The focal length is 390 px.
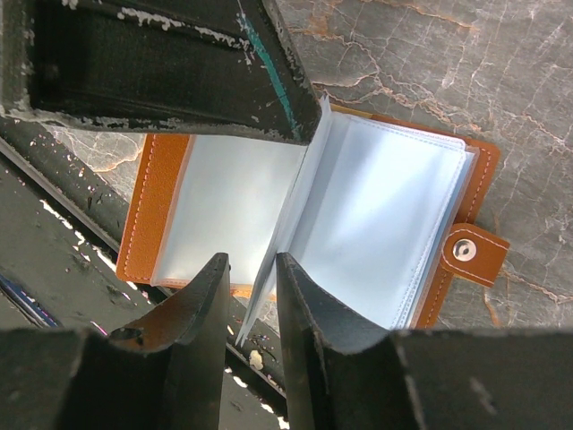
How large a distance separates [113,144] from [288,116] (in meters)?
0.14

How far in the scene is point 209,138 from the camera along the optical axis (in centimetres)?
15.7

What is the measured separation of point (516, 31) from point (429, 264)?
108mm

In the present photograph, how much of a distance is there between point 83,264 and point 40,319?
0.05m

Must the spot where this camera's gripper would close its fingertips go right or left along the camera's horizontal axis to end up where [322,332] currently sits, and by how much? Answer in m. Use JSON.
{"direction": "right", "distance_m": 0.020}

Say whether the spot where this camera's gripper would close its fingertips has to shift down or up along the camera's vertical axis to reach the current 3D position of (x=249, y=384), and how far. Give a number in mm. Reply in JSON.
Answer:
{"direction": "down", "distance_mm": 79}

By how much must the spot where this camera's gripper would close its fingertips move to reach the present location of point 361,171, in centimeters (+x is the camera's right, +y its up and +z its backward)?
(4.7, 3.8, -3.2)

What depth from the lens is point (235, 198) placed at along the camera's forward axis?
0.17 m

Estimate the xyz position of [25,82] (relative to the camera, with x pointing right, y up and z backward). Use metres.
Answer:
(-0.049, 0.025, -0.069)

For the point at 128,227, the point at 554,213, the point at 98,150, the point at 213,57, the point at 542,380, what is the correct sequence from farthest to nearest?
the point at 98,150
the point at 554,213
the point at 128,227
the point at 213,57
the point at 542,380

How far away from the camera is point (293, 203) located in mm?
177

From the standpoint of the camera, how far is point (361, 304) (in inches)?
7.40

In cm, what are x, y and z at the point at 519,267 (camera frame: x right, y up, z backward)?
(10.7, -2.4, -18.6)

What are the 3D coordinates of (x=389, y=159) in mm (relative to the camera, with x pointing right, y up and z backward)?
(46, 25, -178)

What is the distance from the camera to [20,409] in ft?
0.09

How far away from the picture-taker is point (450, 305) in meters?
0.19

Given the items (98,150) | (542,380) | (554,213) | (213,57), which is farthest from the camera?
(98,150)

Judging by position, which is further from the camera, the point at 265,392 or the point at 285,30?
the point at 265,392

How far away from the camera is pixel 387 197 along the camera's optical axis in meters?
0.18

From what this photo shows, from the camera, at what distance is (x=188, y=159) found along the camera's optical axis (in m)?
0.16

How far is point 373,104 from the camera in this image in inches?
7.39

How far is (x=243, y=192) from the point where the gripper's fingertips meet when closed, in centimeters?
3.6

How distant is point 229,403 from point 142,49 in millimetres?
197

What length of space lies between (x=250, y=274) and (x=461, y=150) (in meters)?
0.11

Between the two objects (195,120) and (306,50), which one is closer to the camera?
(195,120)

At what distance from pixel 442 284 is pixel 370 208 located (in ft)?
0.15

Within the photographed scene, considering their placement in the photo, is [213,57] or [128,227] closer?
[213,57]
